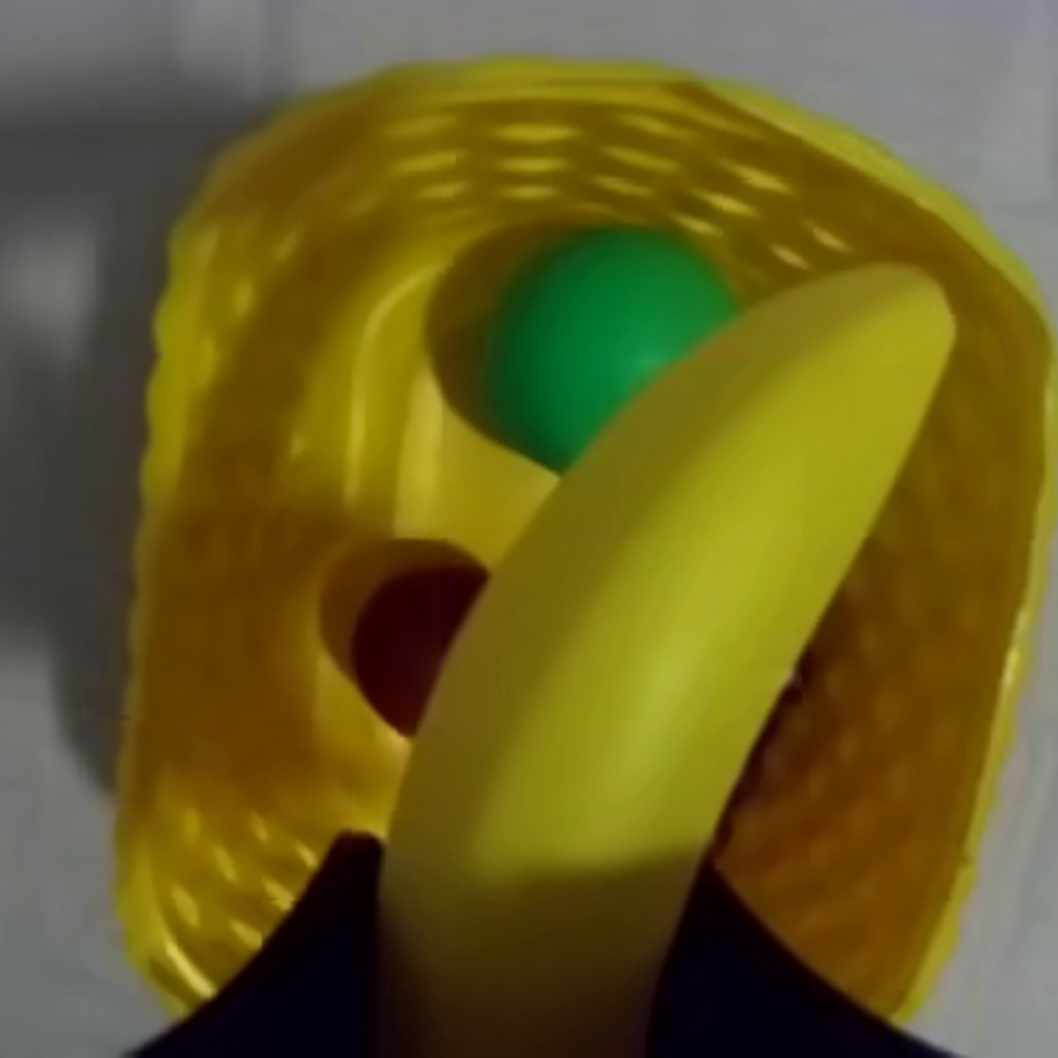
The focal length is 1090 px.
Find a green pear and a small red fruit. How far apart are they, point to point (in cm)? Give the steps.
Green pear: pixel (597, 333), depth ~ 25.1 cm
Small red fruit: pixel (420, 626), depth ~ 27.5 cm
Gap in the image plane ~ 8.2 cm
Depth gap = 27.5 - 25.1 = 2.4 cm
Distance = sqrt(gap in the image plane**2 + depth gap**2) = sqrt(8.2**2 + 2.4**2) = 8.5 cm
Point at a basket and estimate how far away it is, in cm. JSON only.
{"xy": [215, 423], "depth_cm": 23.1}
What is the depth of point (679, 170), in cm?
23.8
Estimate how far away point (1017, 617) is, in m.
0.211
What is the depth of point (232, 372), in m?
0.232
